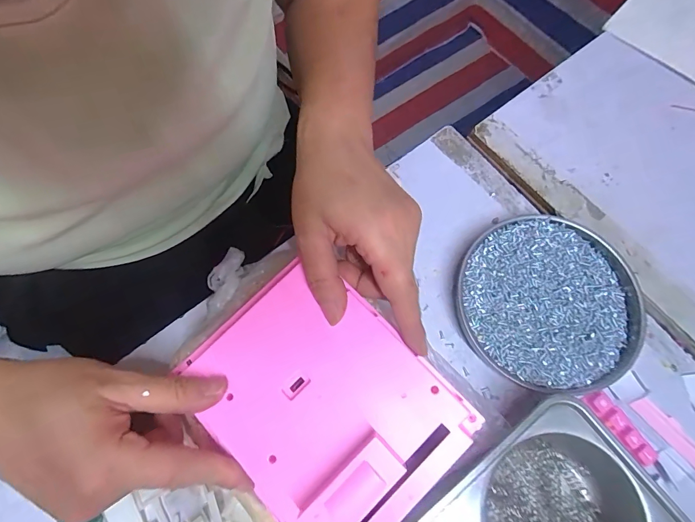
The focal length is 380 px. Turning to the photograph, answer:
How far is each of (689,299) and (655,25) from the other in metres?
0.291

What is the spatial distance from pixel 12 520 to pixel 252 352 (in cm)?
21.0

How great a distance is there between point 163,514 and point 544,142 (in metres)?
0.432

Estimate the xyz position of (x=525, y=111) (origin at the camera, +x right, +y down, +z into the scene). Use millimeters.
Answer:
(169, -142, 364)

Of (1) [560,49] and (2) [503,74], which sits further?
(2) [503,74]

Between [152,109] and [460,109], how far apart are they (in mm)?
1346

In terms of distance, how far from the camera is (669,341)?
0.307 m

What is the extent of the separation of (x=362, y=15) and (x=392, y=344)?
0.267 meters

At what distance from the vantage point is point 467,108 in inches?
52.66

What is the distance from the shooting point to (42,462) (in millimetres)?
172

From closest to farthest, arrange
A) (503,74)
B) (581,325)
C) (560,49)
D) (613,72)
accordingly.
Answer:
(581,325) → (613,72) → (560,49) → (503,74)

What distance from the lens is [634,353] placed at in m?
0.282

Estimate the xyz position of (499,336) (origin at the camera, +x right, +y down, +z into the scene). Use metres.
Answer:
(0.115, 0.058, 0.290)

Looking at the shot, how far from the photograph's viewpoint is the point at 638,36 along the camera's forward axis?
388mm

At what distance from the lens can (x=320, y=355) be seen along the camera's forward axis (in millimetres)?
236

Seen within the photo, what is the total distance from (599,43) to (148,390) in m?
0.509

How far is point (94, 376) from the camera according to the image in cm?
19.9

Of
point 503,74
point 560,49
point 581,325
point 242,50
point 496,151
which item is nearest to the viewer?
point 242,50

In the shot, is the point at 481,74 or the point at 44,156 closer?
the point at 44,156

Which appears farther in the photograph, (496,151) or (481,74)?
(481,74)

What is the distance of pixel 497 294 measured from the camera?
0.301 meters

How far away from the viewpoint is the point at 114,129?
0.597 ft

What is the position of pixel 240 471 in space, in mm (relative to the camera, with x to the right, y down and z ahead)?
(-63, 124, 219)
